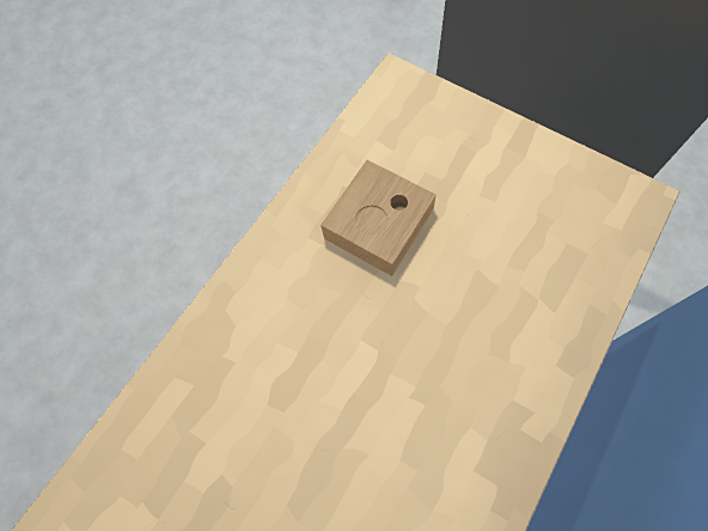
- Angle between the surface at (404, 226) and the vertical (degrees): 90
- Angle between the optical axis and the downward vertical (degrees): 21
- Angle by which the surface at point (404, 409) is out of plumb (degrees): 90
